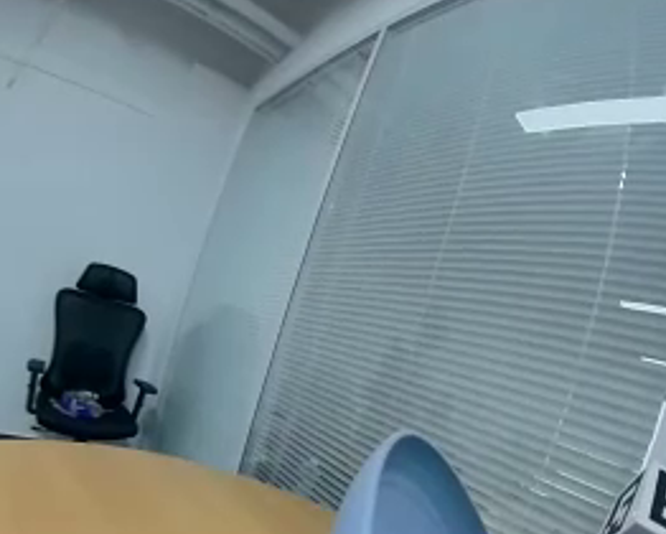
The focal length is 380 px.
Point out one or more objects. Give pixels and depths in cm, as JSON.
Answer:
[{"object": "office chair", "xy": [97, 357], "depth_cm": 194.3}]

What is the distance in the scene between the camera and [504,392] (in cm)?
67.4

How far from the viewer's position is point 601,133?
0.757 metres

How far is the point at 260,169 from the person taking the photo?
2.033 meters

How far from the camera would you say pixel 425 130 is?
1.178 meters

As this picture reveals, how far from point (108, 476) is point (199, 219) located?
2.074 meters

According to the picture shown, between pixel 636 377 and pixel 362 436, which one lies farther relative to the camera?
pixel 362 436

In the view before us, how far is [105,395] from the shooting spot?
6.354 ft

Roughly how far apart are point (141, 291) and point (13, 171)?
3.307 ft

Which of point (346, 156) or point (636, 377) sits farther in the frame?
point (346, 156)

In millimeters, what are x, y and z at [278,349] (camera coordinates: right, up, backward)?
(-187, -275, -1294)

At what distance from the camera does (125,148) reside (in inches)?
88.93

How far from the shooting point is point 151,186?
91.35 inches

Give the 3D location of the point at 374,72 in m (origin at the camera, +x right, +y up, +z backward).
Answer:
(0.159, 0.767, -1.551)

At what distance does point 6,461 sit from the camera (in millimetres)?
457

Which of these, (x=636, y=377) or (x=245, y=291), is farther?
(x=245, y=291)

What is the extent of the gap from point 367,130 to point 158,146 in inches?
60.63

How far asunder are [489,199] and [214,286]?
1.424m
